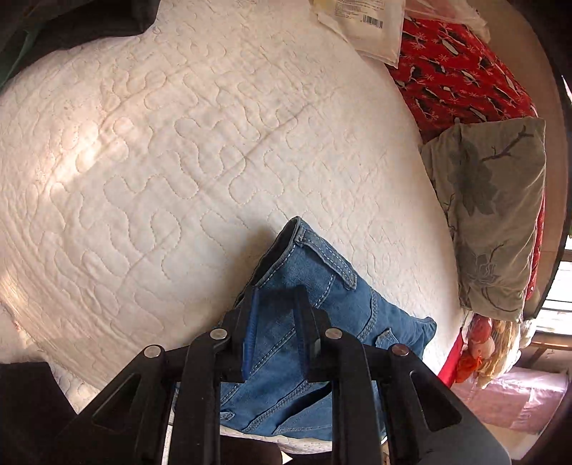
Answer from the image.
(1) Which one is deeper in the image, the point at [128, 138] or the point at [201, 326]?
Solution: point at [201, 326]
